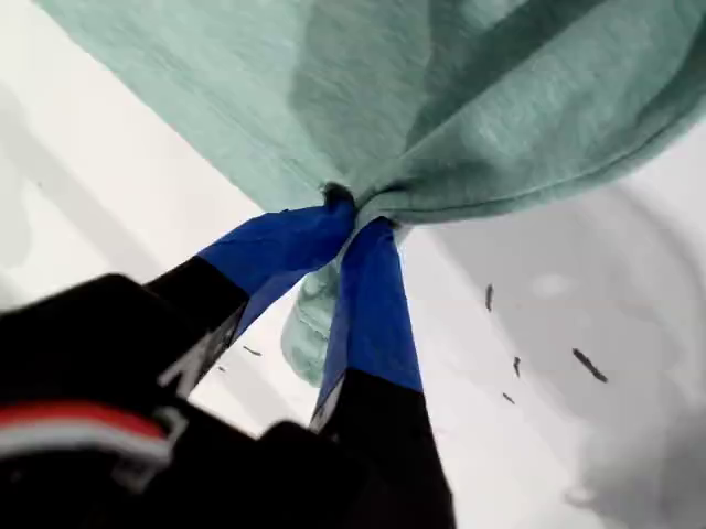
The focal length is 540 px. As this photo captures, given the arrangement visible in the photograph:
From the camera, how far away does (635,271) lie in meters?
0.211

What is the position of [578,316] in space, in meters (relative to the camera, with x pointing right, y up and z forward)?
(0.097, -0.022, 0.231)

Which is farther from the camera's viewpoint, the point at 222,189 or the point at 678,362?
the point at 222,189

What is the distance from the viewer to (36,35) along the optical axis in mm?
292

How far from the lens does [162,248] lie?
0.336m

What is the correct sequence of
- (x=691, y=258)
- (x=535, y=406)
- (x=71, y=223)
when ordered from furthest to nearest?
(x=71, y=223) → (x=535, y=406) → (x=691, y=258)

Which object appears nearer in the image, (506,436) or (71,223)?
(506,436)

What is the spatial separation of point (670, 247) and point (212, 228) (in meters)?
0.223

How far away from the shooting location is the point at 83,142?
1.047 ft

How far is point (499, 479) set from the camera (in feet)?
0.981

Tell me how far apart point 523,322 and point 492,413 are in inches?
2.42

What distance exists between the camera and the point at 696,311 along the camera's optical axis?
208mm

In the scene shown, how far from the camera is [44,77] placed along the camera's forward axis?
306mm

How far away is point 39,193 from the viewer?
0.365 metres

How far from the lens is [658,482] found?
0.254 metres

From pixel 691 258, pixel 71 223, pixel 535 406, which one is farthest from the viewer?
pixel 71 223

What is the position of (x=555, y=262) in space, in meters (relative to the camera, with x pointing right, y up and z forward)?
(0.085, 0.001, 0.224)

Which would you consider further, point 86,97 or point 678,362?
point 86,97

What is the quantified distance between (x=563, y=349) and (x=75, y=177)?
0.975ft

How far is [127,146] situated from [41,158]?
0.082m

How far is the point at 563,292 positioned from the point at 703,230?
55mm

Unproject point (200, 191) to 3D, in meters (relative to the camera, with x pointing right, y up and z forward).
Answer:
(-0.082, 0.040, 0.296)

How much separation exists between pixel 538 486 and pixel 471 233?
15.0 centimetres
